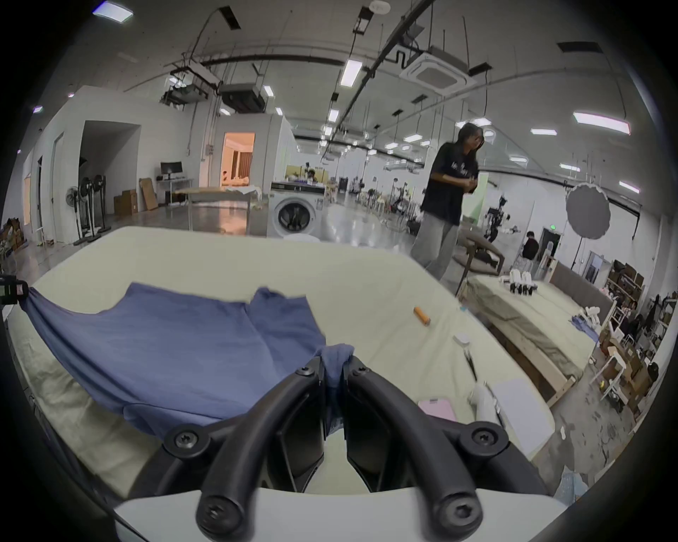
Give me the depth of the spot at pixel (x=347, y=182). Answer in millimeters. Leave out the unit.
7717
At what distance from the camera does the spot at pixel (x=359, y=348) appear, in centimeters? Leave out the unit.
44
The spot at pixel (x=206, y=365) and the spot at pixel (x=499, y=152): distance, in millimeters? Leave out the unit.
11886
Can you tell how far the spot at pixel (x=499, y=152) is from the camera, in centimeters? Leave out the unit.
660
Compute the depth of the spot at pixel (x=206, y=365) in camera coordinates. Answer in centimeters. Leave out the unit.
31
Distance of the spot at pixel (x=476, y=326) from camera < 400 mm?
No.
